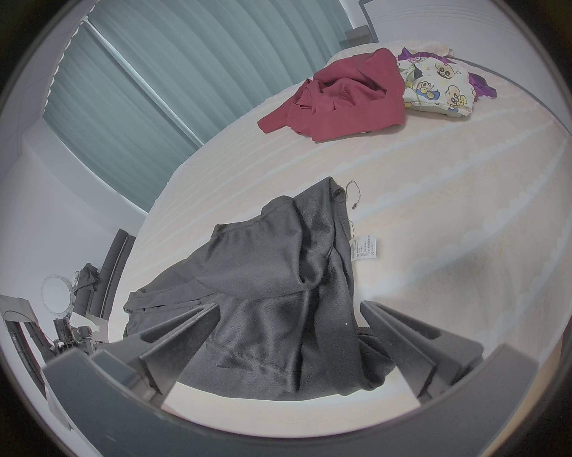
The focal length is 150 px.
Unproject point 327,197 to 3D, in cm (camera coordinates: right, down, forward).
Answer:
(4.7, -3.6, 17.0)

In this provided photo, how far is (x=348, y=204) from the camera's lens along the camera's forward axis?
0.16 metres

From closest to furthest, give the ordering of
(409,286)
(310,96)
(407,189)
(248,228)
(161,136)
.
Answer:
(409,286)
(407,189)
(248,228)
(310,96)
(161,136)

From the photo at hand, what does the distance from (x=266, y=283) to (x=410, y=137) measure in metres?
0.27

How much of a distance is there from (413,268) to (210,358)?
0.695 feet

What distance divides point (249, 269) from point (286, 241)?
49 millimetres

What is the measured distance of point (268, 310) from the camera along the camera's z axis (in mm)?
129

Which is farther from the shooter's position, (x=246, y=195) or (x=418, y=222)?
(x=246, y=195)

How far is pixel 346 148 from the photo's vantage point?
0.21 m

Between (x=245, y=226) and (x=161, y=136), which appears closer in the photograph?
(x=245, y=226)

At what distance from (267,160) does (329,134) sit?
0.14 meters

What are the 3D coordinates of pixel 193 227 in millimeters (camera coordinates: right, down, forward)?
(-213, -2, 326)

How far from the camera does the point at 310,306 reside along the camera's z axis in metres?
0.12

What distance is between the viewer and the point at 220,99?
1.05 metres

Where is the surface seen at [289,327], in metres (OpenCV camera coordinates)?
(0.003, 0.080, 0.112)

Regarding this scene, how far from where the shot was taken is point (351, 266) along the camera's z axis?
0.405 ft

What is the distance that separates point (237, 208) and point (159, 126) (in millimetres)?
1773

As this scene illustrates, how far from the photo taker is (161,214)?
2.020 ft

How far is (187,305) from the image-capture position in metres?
0.19

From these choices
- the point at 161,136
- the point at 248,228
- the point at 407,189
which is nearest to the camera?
the point at 407,189

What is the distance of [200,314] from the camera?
7.3 cm

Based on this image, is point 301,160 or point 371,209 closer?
point 371,209

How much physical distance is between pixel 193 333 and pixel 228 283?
10.2cm
